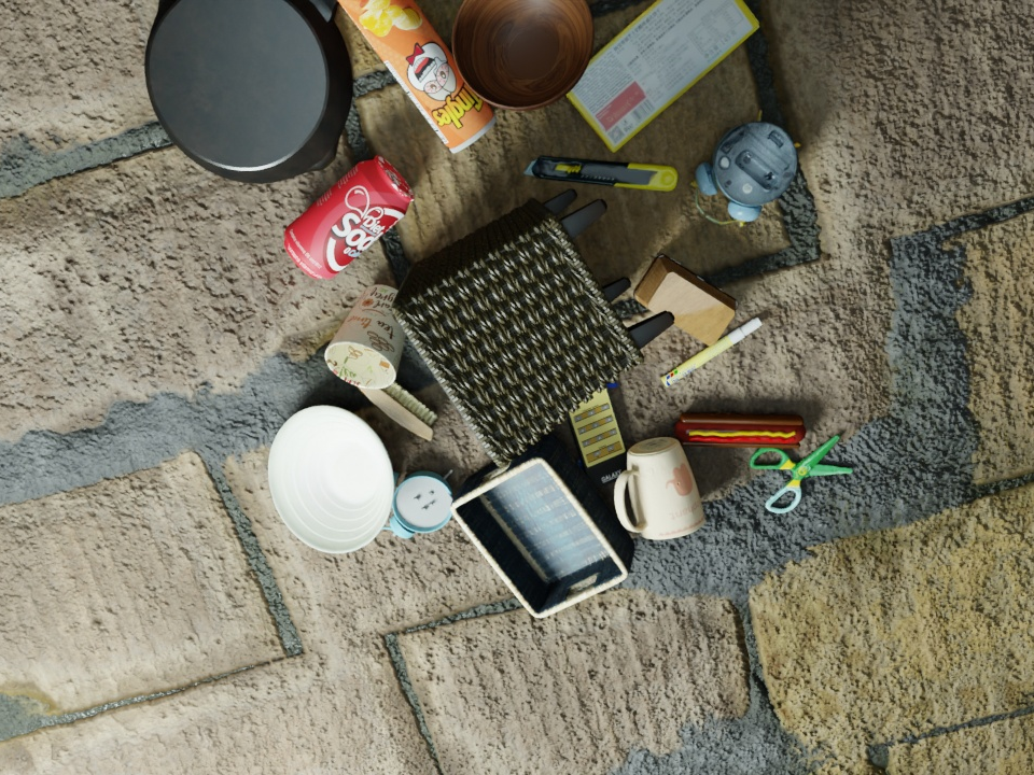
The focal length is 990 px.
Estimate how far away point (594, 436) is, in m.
1.175
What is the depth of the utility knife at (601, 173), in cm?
110.1
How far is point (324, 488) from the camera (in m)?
1.149
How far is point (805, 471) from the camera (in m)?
1.198
